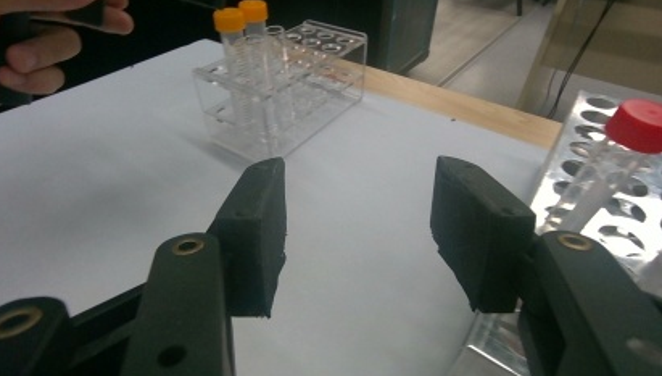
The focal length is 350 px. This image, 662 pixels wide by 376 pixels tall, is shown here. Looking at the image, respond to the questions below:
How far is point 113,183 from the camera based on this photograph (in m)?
0.297

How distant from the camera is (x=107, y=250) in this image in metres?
0.245

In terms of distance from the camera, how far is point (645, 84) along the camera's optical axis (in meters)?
1.147

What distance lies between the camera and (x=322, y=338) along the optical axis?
200 mm

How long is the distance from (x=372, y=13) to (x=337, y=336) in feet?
4.687

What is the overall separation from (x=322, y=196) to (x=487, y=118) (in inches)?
9.63

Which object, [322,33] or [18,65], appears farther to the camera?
[322,33]

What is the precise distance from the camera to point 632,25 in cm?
108.0

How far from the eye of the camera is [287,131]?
1.040ft

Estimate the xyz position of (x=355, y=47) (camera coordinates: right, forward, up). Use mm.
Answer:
(24, 342, 137)

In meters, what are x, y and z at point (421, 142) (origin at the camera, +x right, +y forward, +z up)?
(0.088, 0.339, 0.044)

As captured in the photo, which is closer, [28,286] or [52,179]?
[28,286]

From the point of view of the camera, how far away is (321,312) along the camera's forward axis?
0.212 metres

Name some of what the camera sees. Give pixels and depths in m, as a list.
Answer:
- tabletop (115,171): 0.307 m

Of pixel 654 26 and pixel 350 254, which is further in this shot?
pixel 654 26

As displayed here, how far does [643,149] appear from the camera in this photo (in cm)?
12.4

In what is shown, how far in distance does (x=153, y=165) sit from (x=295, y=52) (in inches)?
6.51
